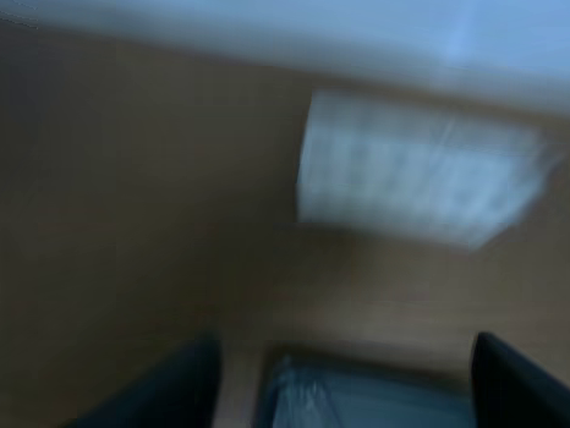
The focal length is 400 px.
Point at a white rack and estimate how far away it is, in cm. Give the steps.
Location: (418, 182)
Endpoints: (301, 153), (541, 192)
Apparent size = √((541 − 301)² + (192 − 153)²) = 243 px
Actual size ≈ 26.3 cm
Distance = focal length × actual size / apparent size = 400 × 26.3 / 243 = 43.3 cm
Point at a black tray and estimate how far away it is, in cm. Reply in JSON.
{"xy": [351, 398], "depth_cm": 33.7}
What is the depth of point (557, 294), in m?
0.390
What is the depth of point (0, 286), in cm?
34.7
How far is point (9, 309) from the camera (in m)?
0.340
